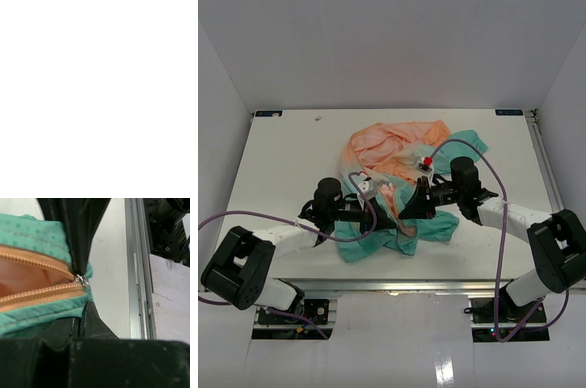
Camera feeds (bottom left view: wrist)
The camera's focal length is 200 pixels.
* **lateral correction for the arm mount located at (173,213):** Right 0.175m
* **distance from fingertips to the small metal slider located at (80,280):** 0.029m
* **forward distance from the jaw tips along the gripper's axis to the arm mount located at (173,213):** 0.299m
